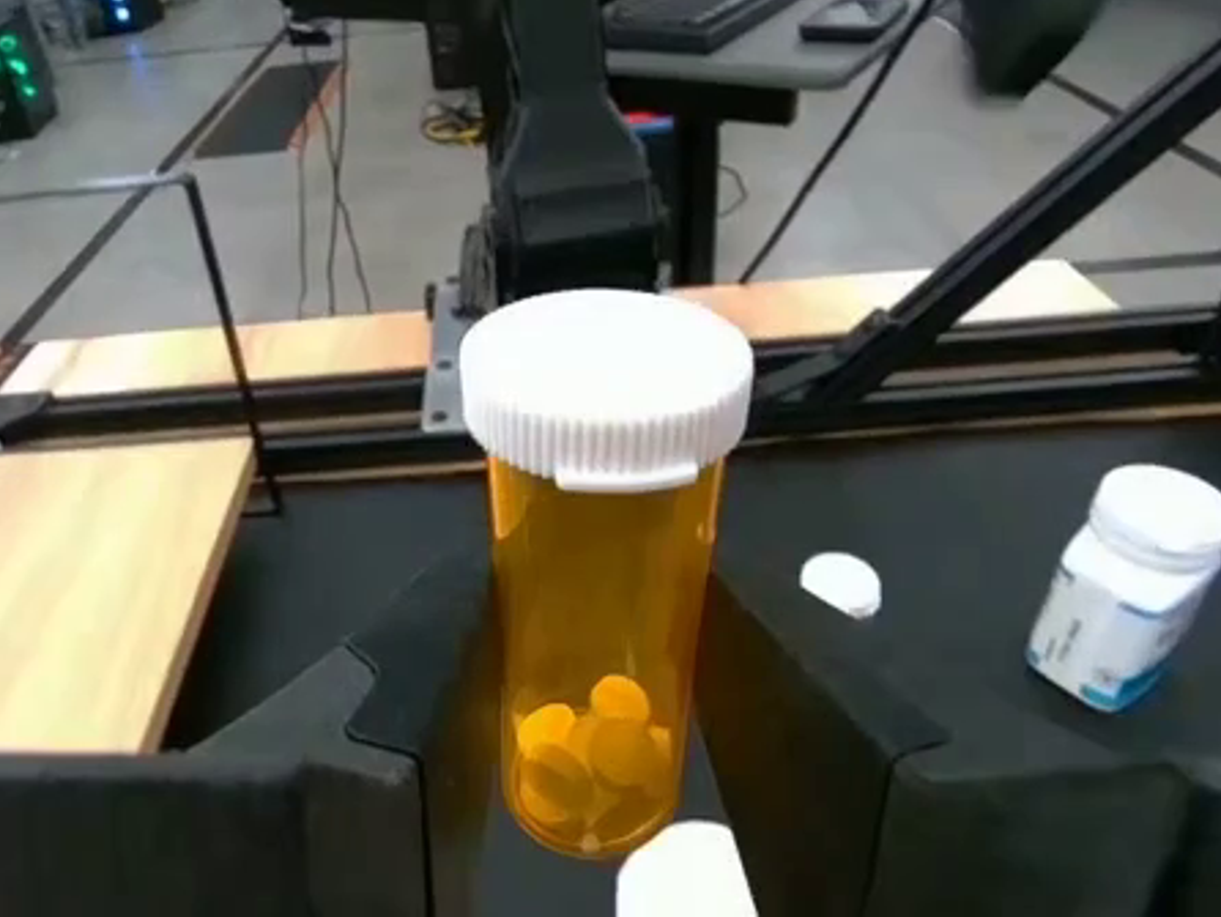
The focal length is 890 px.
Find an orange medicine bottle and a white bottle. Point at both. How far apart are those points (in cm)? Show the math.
Orange medicine bottle: pixel (603, 370), depth ≈ 7.3 cm
White bottle: pixel (1140, 562), depth ≈ 29.9 cm
Difference across the image ≈ 21.3 cm
Depth difference = 29.9 - 7.3 = 22.6 cm
Straight-line distance = sqrt(difference across the image^2 + depth difference^2) = sqrt(21.3^2 + 22.6^2) = 31.1 cm
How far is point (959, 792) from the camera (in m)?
0.05
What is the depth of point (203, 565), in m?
0.37
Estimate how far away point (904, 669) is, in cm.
7.1
